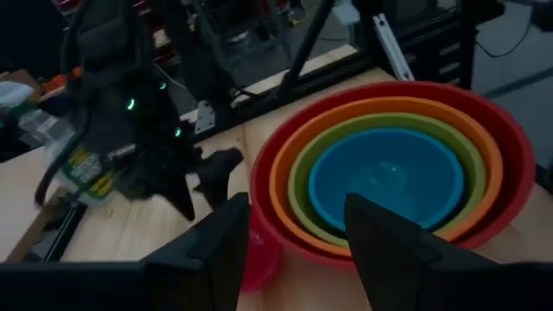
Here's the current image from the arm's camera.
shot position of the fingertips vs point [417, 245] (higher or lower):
higher
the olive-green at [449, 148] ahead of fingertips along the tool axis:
18 cm
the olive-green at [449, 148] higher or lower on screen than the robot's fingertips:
higher
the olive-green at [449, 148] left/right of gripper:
right
